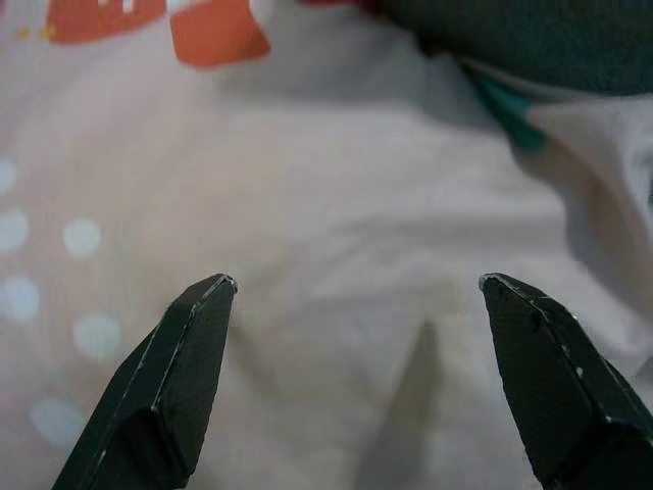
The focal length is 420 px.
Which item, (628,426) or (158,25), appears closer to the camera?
(628,426)

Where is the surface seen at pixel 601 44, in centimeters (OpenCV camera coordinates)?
(8.9, -6.5, 13.4)

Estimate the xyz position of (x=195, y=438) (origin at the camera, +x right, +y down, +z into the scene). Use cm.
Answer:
(-2.6, 3.8, 8.1)

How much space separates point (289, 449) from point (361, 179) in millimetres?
96

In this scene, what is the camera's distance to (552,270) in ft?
0.505

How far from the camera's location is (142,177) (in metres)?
0.139

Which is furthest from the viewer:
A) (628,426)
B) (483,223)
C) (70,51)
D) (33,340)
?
(70,51)

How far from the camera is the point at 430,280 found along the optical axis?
0.462ft

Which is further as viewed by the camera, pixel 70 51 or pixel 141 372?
pixel 70 51

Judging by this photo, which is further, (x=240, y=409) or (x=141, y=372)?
(x=240, y=409)

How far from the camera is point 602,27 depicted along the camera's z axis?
13.1 centimetres

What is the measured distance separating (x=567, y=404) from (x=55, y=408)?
127mm

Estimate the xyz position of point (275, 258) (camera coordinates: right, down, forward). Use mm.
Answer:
(-17, 5, 132)

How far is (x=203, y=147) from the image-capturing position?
148 millimetres

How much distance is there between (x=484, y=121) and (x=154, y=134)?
0.436ft

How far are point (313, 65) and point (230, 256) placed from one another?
99 mm

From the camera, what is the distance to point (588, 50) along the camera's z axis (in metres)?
0.137

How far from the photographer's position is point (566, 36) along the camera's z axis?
0.451 ft

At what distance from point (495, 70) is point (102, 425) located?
6.66 inches

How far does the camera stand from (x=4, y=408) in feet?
0.369

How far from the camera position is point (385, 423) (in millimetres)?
143

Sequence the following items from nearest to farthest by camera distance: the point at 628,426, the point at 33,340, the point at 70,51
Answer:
the point at 628,426 < the point at 33,340 < the point at 70,51

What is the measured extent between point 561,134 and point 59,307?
180 mm
